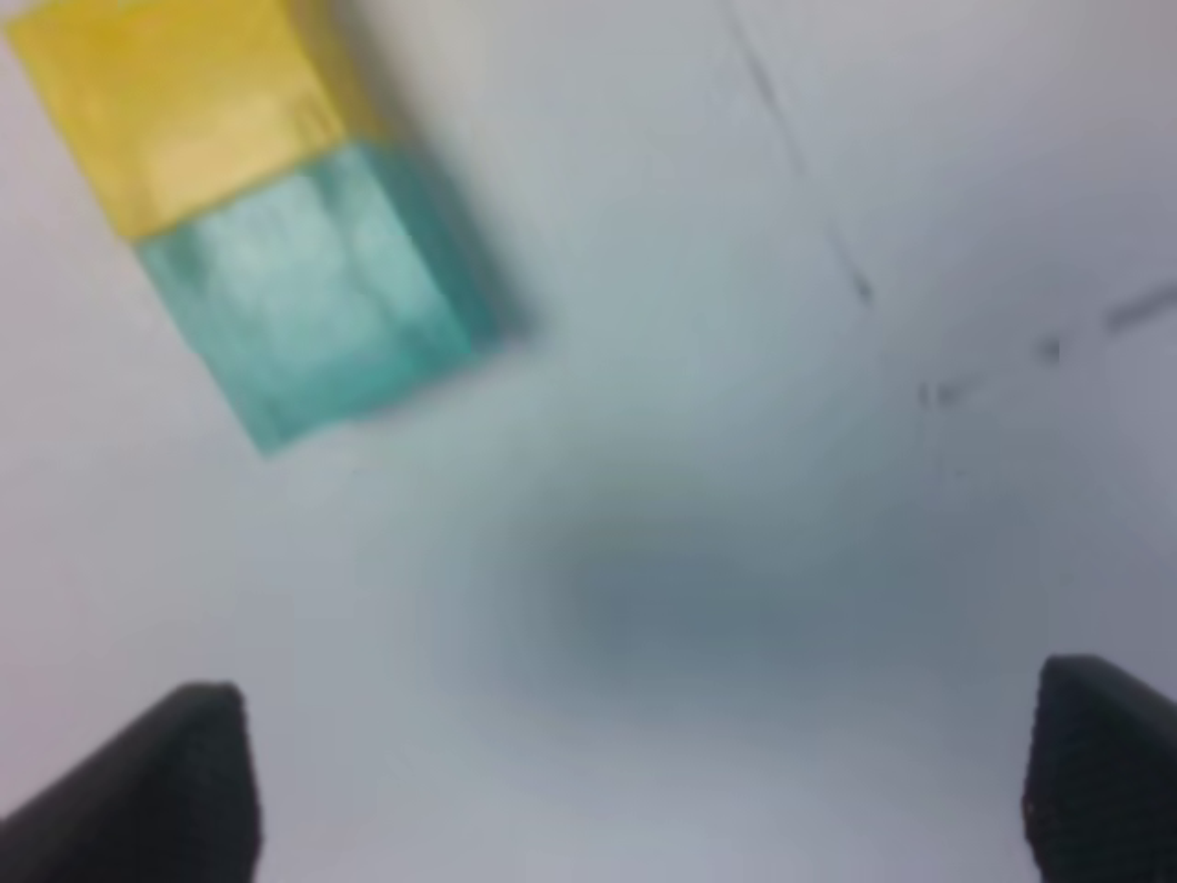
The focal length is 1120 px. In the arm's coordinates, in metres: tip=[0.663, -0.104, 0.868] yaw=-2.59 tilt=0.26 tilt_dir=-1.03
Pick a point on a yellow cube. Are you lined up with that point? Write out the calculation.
Yellow cube: pixel (181, 102)
Spot straight below the gripper: (587, 532)
Gap right in the picture ≈ -0.060 m
Gap up in the picture ≈ 0.072 m
Picture right, in the arm's axes = (cos(yaw), sin(yaw)) = (cos(-2.59), sin(-2.59)) = (-0.852, -0.524)
Picture up, in the arm's axes = (-sin(yaw), cos(yaw)) = (0.524, -0.852)
Move = gap right × picture right + gap up × picture up = -0.060 × (-0.852, -0.524) + 0.072 × (0.524, -0.852) = (0.089, -0.030) m
New position = tip + move = (0.663, -0.104) + (0.089, -0.030) = (0.752, -0.134) m
Length of the move = √(0.089² + (-0.030)²) = 0.094 m
Lined up (within 0.02 m)? 0.094 ≥ 0.02, so no
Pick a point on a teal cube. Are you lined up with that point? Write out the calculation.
Teal cube: pixel (324, 295)
Spot straight below the gripper: (587, 532)
Gap right in the picture ≈ -0.042 m
Gap up in the picture ≈ 0.045 m
Picture right, in the arm's axes = (cos(yaw), sin(yaw)) = (cos(-2.59), sin(-2.59)) = (-0.852, -0.524)
Picture up, in the arm's axes = (-sin(yaw), cos(yaw)) = (0.524, -0.852)
Move = gap right × picture right + gap up × picture up = -0.042 × (-0.852, -0.524) + 0.045 × (0.524, -0.852) = (0.059, -0.016) m
New position = tip + move = (0.663, -0.104) + (0.059, -0.016) = (0.722, -0.120) m
Length of the move = √(0.059² + (-0.016)²) = 0.061 m
Lined up (within 0.02 m)? 0.061 ≥ 0.02, so no
